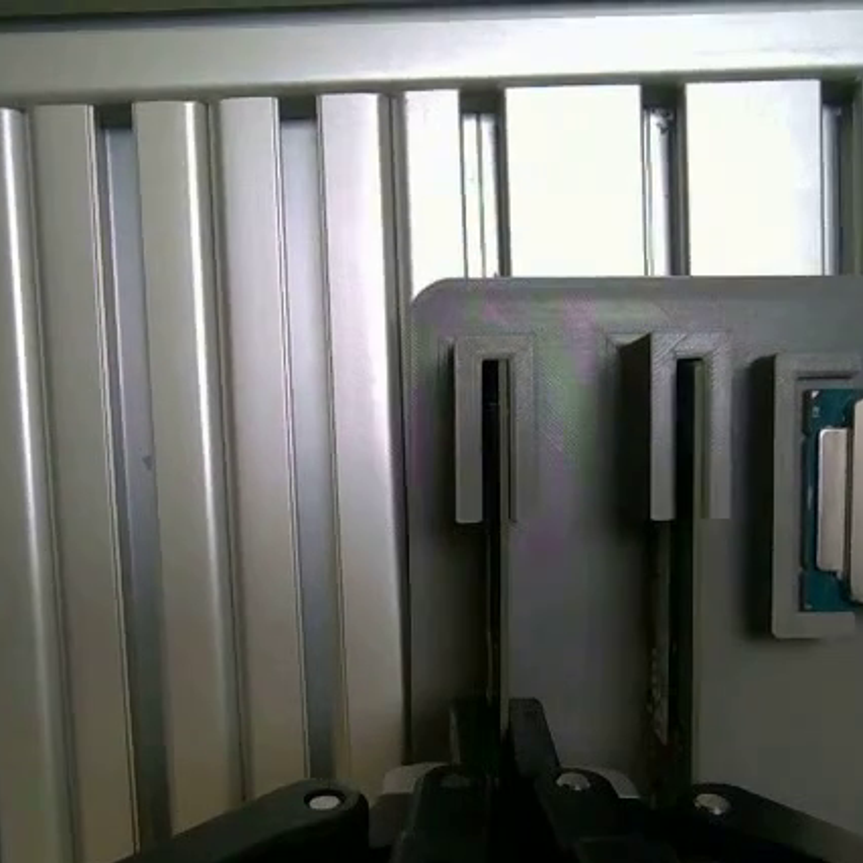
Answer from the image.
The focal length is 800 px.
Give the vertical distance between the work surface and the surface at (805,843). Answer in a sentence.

Its height is 0.086 meters.

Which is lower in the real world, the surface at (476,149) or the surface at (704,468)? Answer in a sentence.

The surface at (476,149) is lower.

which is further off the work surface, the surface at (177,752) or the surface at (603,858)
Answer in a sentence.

It's the surface at (603,858).

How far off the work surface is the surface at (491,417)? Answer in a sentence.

It's 0.016 meters up.

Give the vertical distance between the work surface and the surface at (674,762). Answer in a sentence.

Its height is 0.018 meters.

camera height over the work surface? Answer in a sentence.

The camera is at 0.175 meters.

